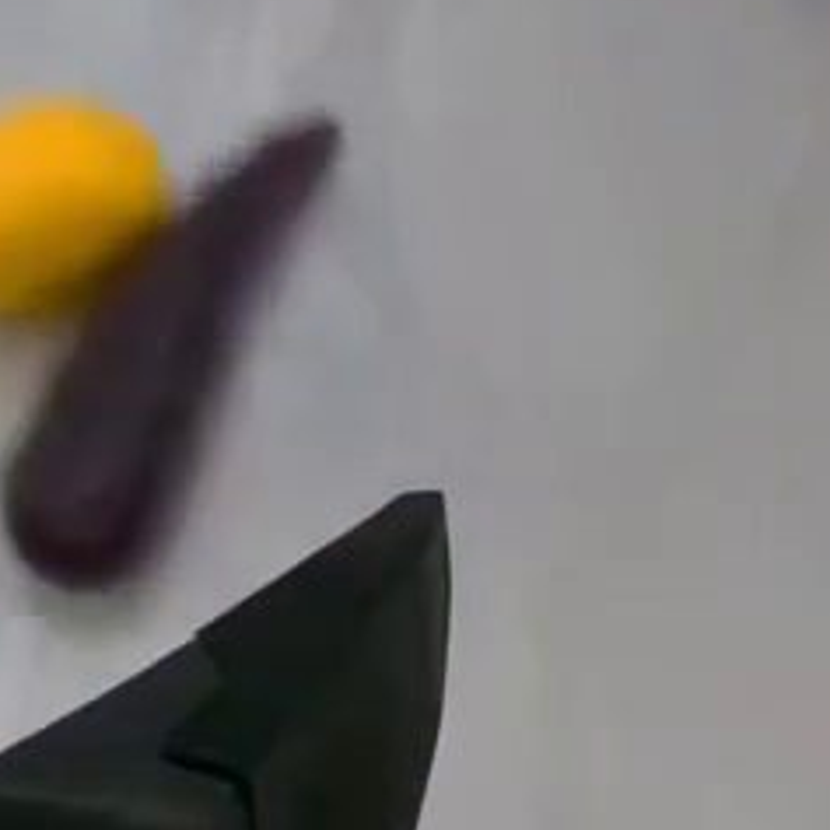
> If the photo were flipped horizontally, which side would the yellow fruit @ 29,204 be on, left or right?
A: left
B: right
B
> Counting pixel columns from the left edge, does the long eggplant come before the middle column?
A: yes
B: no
A
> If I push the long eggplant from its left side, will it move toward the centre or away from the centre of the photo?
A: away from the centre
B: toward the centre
B
